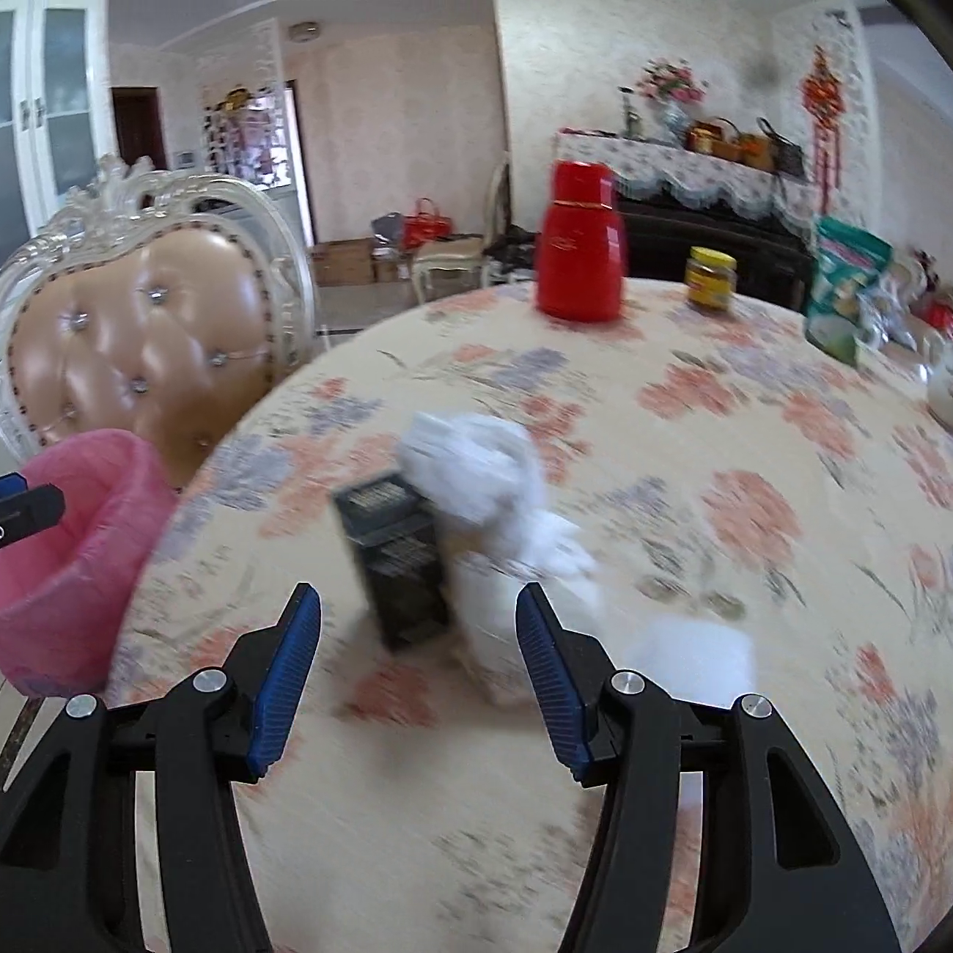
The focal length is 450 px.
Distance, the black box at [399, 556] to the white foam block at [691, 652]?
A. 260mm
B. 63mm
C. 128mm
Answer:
C.
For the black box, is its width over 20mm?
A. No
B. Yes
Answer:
B.
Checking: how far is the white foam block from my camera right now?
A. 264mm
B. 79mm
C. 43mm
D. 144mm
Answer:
D.
